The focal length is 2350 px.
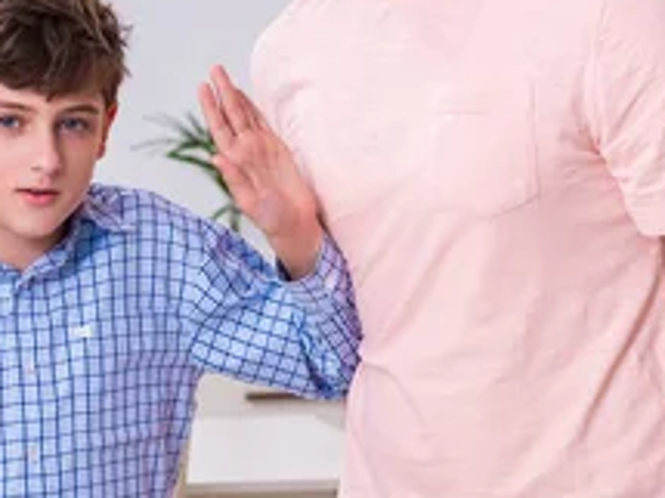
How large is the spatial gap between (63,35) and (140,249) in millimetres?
197

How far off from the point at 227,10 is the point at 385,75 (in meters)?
3.65

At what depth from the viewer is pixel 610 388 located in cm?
170

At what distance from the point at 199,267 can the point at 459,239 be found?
0.35m

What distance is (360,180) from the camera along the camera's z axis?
1.77 metres

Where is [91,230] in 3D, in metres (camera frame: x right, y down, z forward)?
(-0.21, -0.02, 1.99)

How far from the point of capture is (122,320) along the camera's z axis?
77.5 inches

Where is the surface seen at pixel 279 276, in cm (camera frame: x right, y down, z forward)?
(-4, 2, 192)

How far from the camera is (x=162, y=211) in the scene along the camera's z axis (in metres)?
2.02

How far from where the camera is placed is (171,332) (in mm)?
1997

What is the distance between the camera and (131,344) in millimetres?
1969

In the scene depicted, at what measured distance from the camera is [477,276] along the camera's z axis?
1705 mm

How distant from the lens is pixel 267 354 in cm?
193

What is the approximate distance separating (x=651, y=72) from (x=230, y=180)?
0.33m

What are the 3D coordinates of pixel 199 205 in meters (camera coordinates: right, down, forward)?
(-0.30, -0.10, 5.32)

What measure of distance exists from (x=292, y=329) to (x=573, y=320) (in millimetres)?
289

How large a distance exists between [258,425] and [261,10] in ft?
5.82

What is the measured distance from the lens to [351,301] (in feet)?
6.04
